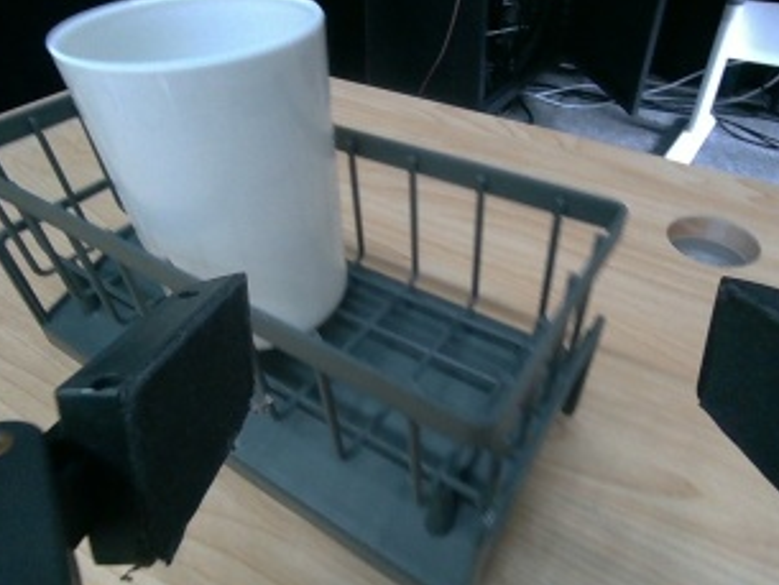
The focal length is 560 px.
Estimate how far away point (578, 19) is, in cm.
185.4
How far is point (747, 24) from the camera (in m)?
1.436
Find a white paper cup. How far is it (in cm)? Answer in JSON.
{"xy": [192, 67], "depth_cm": 12.5}
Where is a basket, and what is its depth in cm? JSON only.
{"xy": [412, 397], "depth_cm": 11.4}
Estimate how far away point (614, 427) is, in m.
0.224
